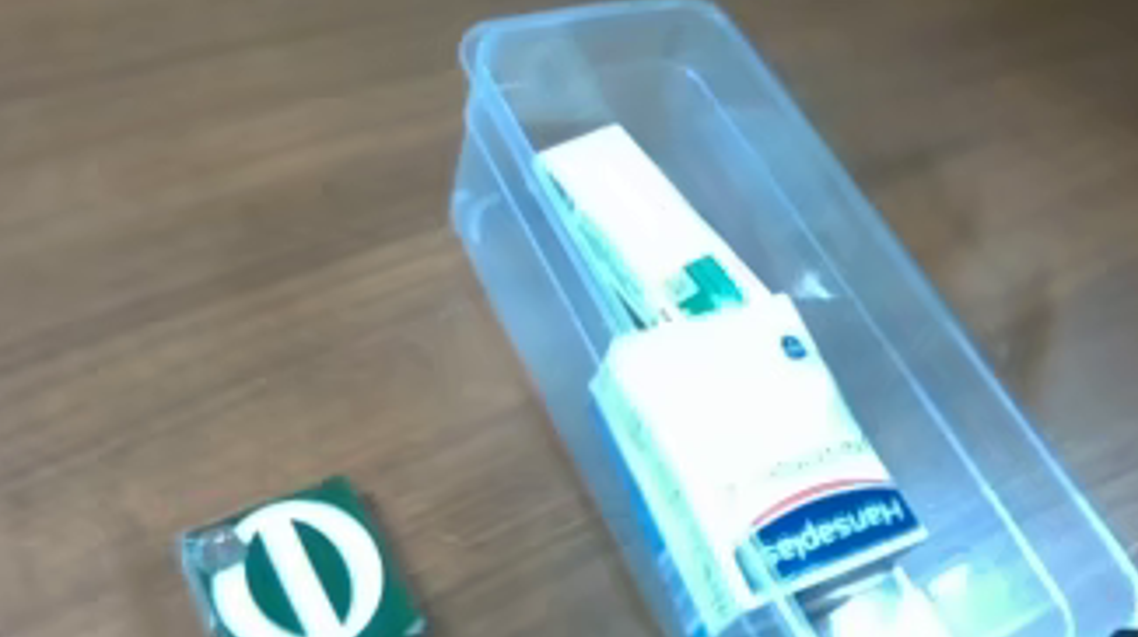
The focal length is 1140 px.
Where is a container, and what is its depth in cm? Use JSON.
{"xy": [635, 64], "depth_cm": 52.8}
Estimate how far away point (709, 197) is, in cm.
54.6
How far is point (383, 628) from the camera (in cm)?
38.7
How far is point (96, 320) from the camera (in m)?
0.46
